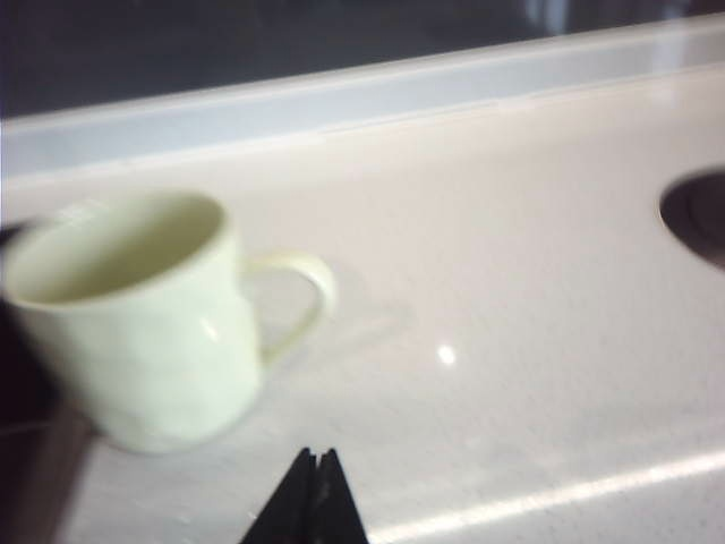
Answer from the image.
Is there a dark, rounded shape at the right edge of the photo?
Yes, partly in view
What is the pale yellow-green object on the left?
A mug
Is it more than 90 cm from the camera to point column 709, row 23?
No
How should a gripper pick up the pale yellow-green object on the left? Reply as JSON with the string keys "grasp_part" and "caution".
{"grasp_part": "handle", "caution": "Grip gently and keep it upright, as it may be breakable or hold liquid."}
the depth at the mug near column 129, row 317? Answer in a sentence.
I'd estimate 18.7 cm.
